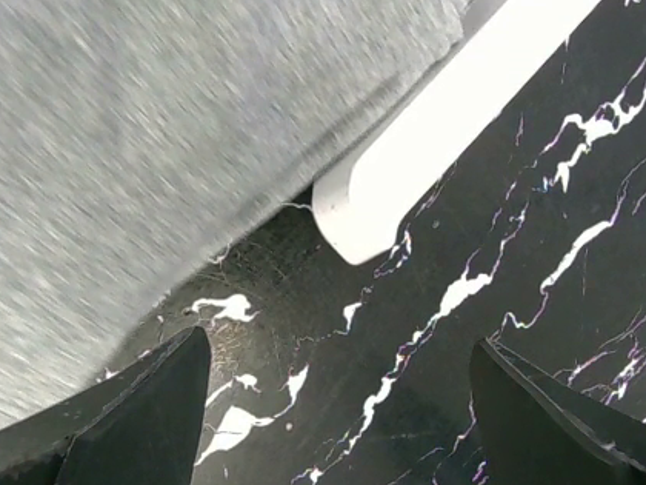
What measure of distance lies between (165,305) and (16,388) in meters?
0.057

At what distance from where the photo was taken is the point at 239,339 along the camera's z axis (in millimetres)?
218

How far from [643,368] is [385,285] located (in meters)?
0.183

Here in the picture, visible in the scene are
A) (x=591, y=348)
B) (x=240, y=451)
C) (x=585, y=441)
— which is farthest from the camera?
(x=591, y=348)

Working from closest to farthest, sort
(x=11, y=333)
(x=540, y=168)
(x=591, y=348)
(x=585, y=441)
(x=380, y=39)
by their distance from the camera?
(x=585, y=441) → (x=11, y=333) → (x=380, y=39) → (x=540, y=168) → (x=591, y=348)

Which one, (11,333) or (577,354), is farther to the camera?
(577,354)

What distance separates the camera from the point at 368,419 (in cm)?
25.1

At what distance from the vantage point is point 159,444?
11.0cm

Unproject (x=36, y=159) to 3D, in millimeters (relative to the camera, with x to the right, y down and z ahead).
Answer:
(-74, -21, 159)

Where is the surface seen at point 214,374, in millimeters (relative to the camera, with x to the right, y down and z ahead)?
(-39, 48, 217)

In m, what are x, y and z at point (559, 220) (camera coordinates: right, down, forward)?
(0.107, -0.010, 0.270)

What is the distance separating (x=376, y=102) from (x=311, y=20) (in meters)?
0.035

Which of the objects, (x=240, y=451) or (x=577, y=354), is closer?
(x=240, y=451)

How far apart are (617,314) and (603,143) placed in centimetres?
9.2

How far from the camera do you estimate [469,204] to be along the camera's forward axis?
0.247m

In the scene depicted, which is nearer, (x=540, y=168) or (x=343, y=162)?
(x=343, y=162)

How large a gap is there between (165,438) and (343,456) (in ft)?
0.500

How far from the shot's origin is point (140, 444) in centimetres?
10.1

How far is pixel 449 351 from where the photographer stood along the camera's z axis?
26.1cm

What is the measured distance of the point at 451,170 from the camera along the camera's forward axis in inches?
9.43

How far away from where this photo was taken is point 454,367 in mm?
264

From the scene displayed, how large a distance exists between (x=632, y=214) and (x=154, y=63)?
23.6cm

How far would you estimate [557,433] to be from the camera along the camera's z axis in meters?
0.087
